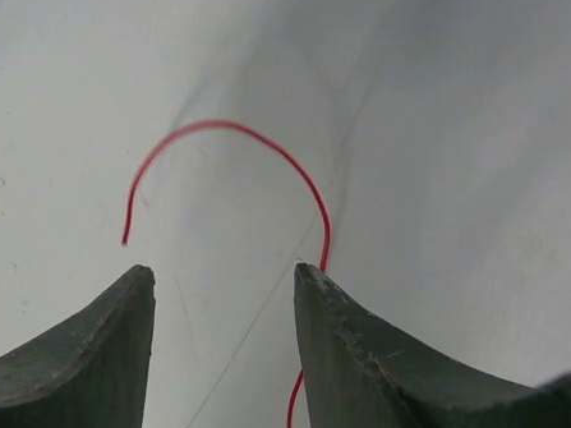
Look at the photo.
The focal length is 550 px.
Tell me the distance between the camera and the spot at (468, 277).
About 20.0 cm

How far apart are the spot at (502, 128) and the spot at (128, 309) in real space, point to point?
About 14.0 cm

Does the spot at (4, 10) appear closer to the camera than the spot at (502, 128) in this picture?
No

Depth of the spot at (226, 394) from the viewer?
About 23.1 cm

Depth reading at the spot at (413, 307)?
About 20.6 cm

How much is the distance from the spot at (413, 307) to the spot at (468, 277)?
About 2.2 cm

Tell me which of the spot at (542, 101) and the spot at (128, 309) is more distant from the lens.
The spot at (542, 101)

